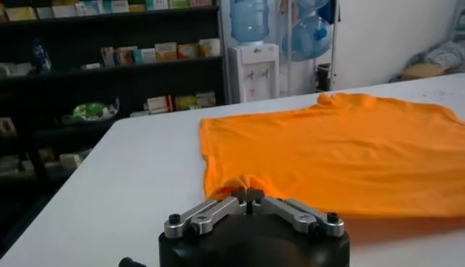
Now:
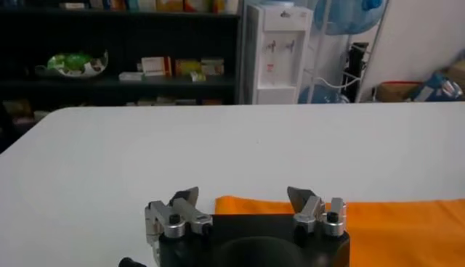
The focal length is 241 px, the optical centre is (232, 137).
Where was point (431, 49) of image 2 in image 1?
[383, 62]
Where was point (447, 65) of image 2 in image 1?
[399, 73]
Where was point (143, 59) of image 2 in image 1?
[148, 100]
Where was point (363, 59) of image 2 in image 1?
[328, 77]
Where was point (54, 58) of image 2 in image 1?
[78, 107]
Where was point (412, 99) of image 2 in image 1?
hidden
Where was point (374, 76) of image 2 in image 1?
[342, 89]
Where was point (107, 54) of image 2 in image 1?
[118, 99]
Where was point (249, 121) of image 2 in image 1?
[232, 112]
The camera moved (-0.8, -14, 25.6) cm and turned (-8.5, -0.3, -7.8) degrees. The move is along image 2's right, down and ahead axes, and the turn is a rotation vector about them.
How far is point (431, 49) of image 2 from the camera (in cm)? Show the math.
Match in image 1: (383, 62)
Lens distortion: small
Corrected for the turn = (383, 62) rotated by (8.5, 0.3, 7.8) degrees = (405, 44)
Parallax in x = 405 - 431 = -26 px
Pixels from centre = 405 - 232 = 173 px
Depth = (focal length * move right - pixels from centre * move ahead) / parallax = (241 * (-0.8) - 173 * 25.6) / (-26) = (-192.8 - 4428.8) / (-26) = -4621.6 / (-26) = 177.8 cm
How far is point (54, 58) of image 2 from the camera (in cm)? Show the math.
Match in image 1: (78, 107)
Lens distortion: small
Corrected for the turn = (78, 107) rotated by (8.5, 0.3, 7.8) degrees = (82, 48)
Parallax in x = 82 - 54 = 28 px
Pixels from centre = 82 - 232 = -150 px
Depth = (focal length * move right - pixels from centre * move ahead) / parallax = (241 * (-0.8) - (-150) * 25.6) / 28 = (-192.8 - (-3840)) / 28 = 3647.2 / 28 = 130.3 cm
